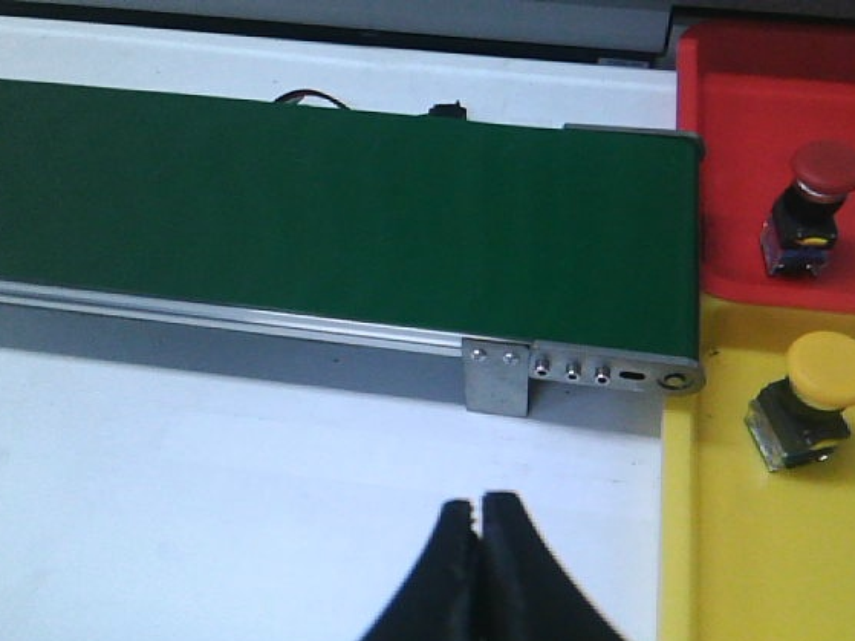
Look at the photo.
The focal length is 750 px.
What lateral offset do the fingertips have to make up to be aligned with the yellow button at 831,367?
=> right by 15.0 cm
What lateral offset do the fingertips have to make up to be aligned with the red button at 831,167?
=> right by 18.0 cm
What lateral offset do the fingertips have to make up to be aligned with the yellow tray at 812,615?
=> right by 14.9 cm
wrist view, how much up or down to line the jaws with the yellow tray?
=> down by 16.2 cm
In the wrist camera, up or down from the end effector centerline, how far is the red button at 831,167?
=> up by 2.1 cm
